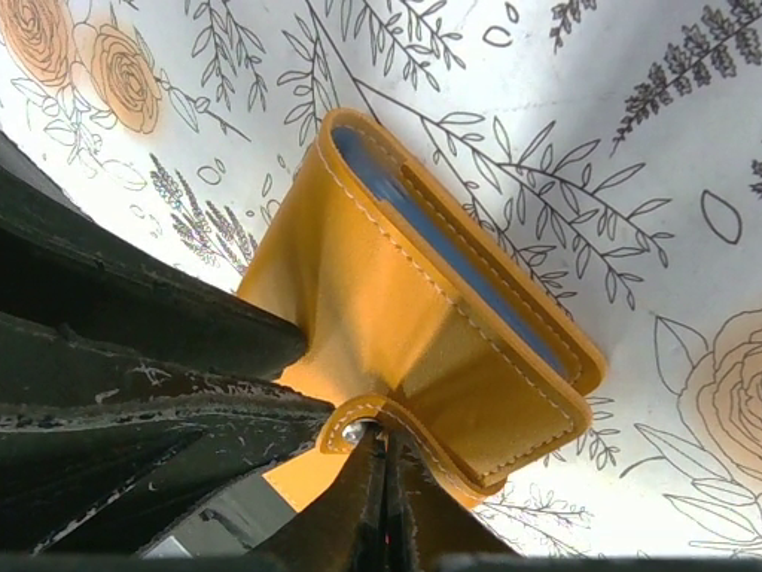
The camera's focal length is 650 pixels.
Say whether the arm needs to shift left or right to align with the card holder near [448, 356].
Right
